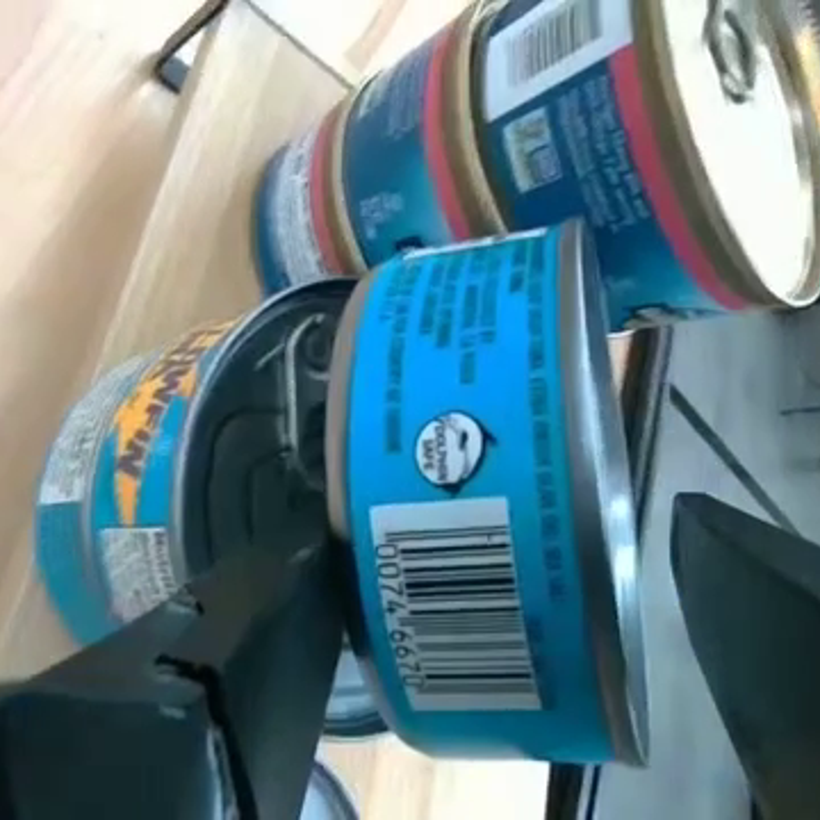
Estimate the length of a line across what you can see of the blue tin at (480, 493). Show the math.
Actual size ≈ 7.2 cm
Opposite edges: (448, 247), (516, 760)
Size in the image = sqrt((516 - 448)^2 + (760 - 247)^2) = 517 px
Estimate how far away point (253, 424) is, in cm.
12.6
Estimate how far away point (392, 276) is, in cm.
10.7
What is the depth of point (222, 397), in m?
0.12
